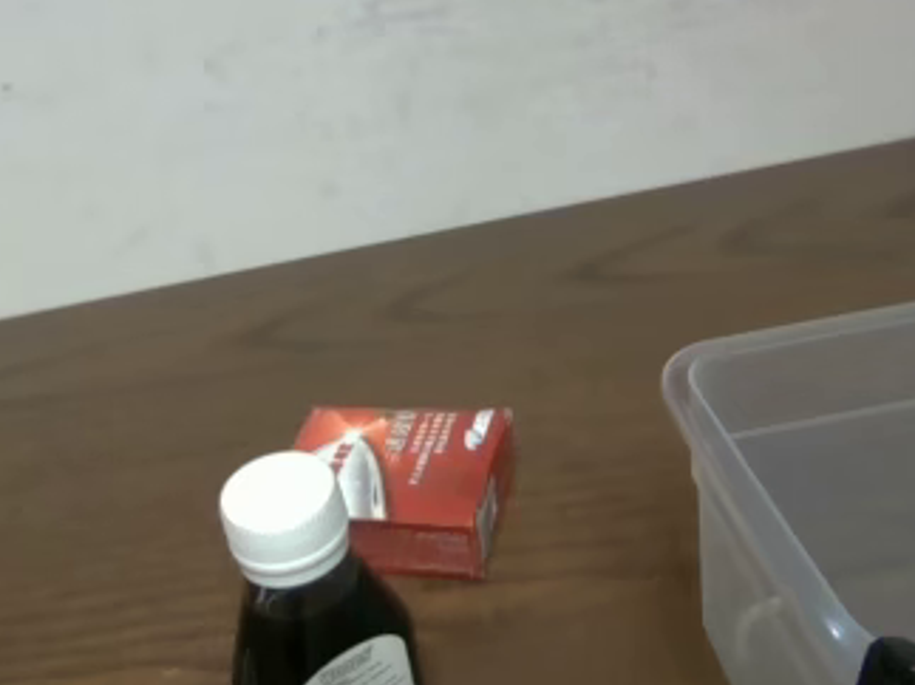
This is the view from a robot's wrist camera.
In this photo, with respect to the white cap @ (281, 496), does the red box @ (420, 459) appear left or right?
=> Right
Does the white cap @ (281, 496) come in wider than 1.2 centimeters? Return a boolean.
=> True
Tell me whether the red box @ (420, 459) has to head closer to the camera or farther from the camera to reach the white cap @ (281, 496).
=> Closer
